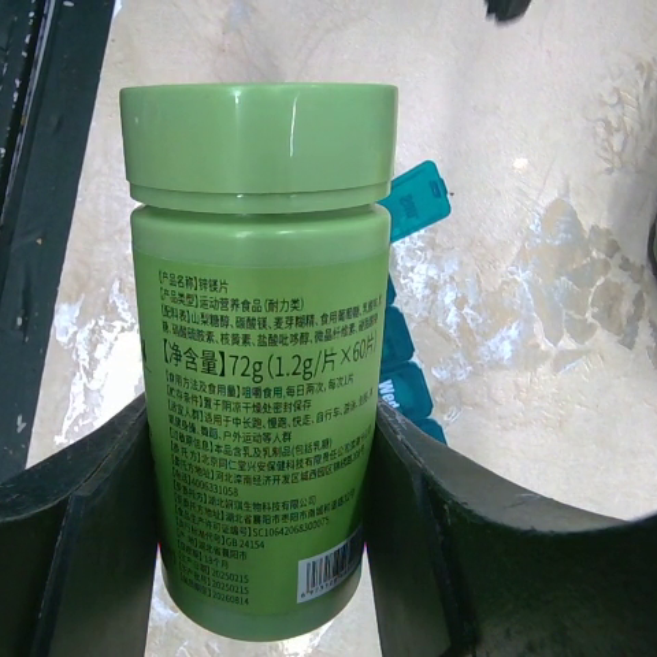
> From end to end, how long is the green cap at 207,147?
4.6 cm.
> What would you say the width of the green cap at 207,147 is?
1.8 cm.
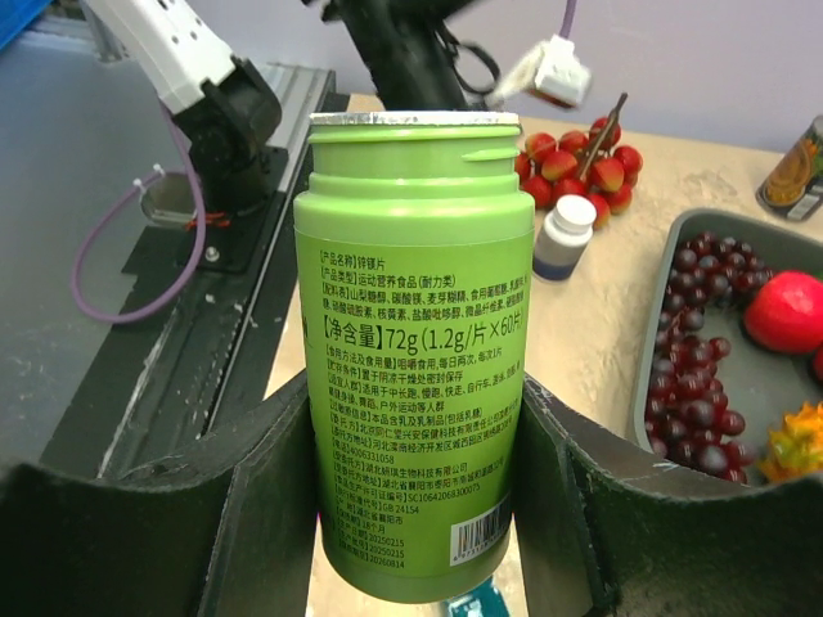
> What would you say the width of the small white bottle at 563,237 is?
4.8 cm.
